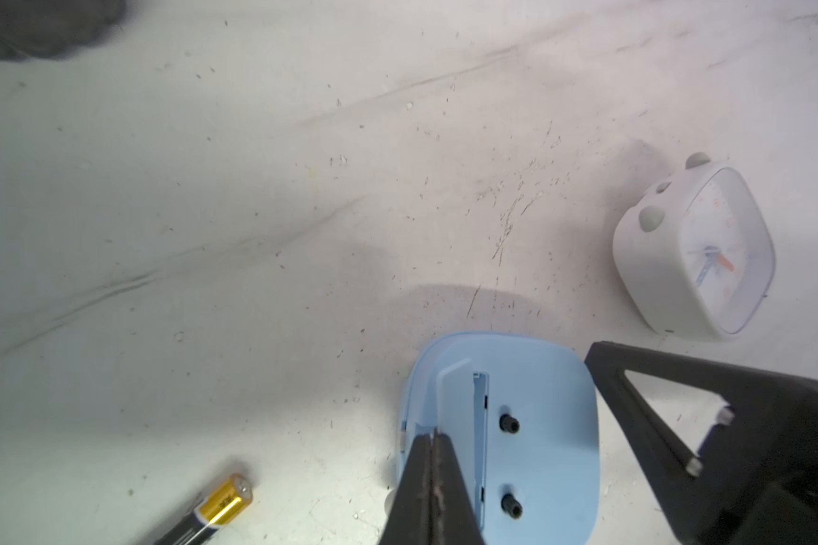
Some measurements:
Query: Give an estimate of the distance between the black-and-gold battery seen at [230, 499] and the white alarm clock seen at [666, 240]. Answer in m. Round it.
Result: 0.24 m
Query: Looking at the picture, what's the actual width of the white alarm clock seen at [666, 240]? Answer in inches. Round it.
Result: 4 in
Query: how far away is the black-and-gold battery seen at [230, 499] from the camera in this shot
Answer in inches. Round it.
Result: 5 in
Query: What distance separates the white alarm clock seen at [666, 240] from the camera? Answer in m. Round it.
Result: 0.17 m
